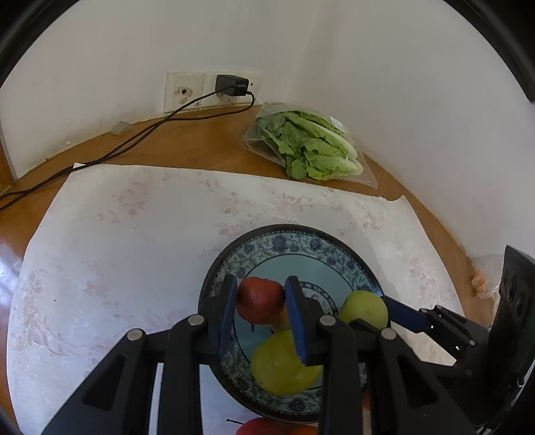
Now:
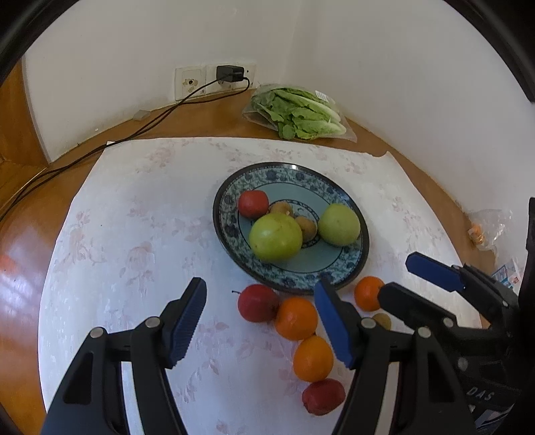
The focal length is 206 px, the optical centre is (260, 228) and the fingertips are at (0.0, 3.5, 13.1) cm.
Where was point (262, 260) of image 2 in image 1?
[267, 390]
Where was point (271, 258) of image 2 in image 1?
[280, 393]
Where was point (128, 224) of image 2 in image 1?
[86, 307]
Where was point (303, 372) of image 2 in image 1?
out of view
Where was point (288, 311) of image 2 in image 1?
out of view
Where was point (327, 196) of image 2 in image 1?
[346, 272]
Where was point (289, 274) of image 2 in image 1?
[297, 393]
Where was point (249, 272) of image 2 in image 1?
[249, 404]
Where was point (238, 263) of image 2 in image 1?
[235, 395]
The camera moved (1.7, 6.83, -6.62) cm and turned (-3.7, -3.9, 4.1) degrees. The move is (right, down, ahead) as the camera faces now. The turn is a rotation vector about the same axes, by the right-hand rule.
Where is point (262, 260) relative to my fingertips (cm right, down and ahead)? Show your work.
In image 1: (267, 390)
Lens distortion: too large to triangulate
Depth ≈ 17.3 cm
Right of the camera = (x - centre x) * depth / focal length = (262 - 260) * 17.3 / 206 = 0.2 cm
Down from the camera = (y - centre y) * depth / focal length = (260 - 228) * 17.3 / 206 = 2.7 cm
From the fingertips = (right, down, depth) - fingertips = (0.2, 2.7, 17.3) - (0.0, 3.5, 13.1) = (0.2, -0.8, 4.2) cm
Between the fingers? no
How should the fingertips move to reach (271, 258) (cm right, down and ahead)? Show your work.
In image 1: (280, 393)
Lens distortion: too large to triangulate
Depth ≈ 16.8 cm
Right of the camera = (x - centre x) * depth / focal length = (271 - 260) * 16.8 / 206 = 0.9 cm
Down from the camera = (y - centre y) * depth / focal length = (258 - 228) * 16.8 / 206 = 2.4 cm
From the fingertips = (right, down, depth) - fingertips = (0.9, 2.4, 16.8) - (0.0, 3.5, 13.1) = (0.9, -1.1, 3.7) cm
Between the fingers? no
